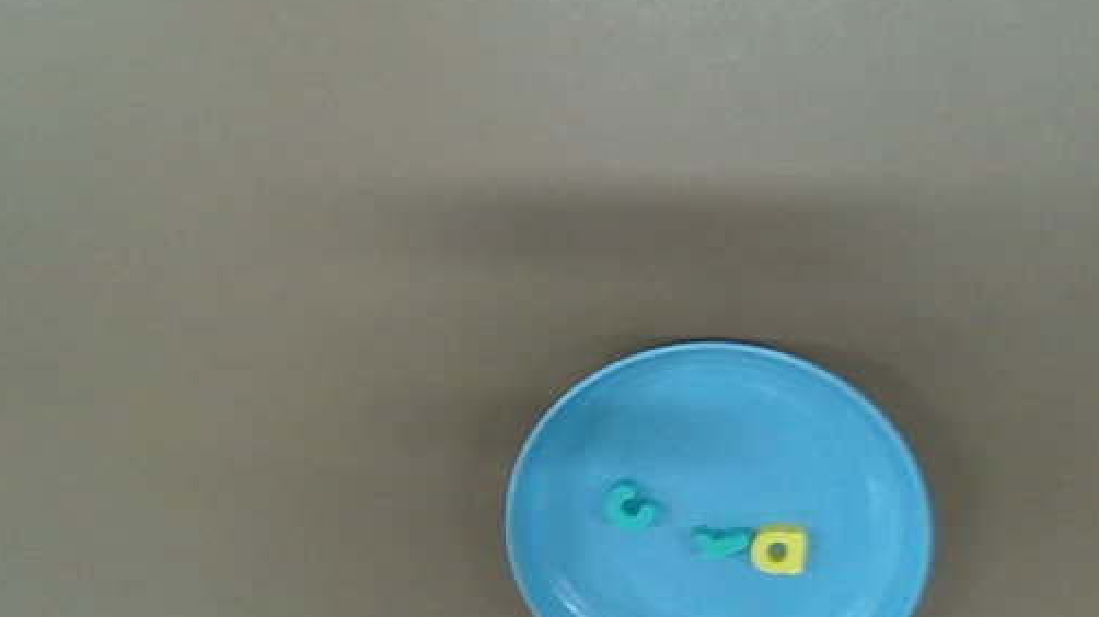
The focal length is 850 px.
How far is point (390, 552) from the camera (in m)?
0.470
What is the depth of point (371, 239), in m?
0.412
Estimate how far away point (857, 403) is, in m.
0.387
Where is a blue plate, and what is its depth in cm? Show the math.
Pixel: (736, 434)
Opposite edges: (514, 576), (920, 475)
Apparent span = sqrt((920 - 514)**2 + (576 - 475)**2) = 418 px
Actual span ~ 19.8 cm
Depth = focal length * actual span / apparent span = 850 * 19.8 / 418 = 40.3 cm
